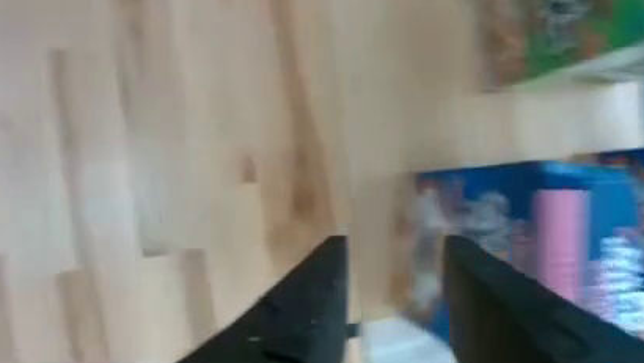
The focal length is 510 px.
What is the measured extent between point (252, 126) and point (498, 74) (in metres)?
0.202

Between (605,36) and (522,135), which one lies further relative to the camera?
(522,135)

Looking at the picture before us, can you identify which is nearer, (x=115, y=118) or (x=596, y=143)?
(x=596, y=143)

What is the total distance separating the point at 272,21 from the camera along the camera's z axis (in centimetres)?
40.4

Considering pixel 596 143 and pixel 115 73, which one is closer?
pixel 596 143

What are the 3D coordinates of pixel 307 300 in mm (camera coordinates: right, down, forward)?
(-2, 17, 75)

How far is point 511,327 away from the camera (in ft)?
0.226

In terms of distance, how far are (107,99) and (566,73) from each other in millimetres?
306

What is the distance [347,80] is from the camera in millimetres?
264

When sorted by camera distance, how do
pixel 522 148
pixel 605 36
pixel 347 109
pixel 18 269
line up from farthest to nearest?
pixel 18 269 → pixel 522 148 → pixel 347 109 → pixel 605 36

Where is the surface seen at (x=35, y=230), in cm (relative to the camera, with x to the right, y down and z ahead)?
(-19.7, 3.4, 36.6)

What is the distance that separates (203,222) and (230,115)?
0.083 metres

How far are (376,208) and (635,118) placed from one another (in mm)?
179

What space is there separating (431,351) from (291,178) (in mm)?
183

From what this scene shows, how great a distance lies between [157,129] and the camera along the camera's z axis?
15.12 inches

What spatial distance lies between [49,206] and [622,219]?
35.5cm

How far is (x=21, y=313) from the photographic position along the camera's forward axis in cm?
36.3

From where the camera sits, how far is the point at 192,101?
390mm

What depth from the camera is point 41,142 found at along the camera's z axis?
0.367 metres

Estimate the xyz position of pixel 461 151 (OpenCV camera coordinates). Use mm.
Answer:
(77, -17, 277)

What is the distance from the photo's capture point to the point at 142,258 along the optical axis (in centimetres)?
38.0

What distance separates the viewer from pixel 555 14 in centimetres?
21.2

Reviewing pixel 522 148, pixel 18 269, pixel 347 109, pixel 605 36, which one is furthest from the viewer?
pixel 18 269
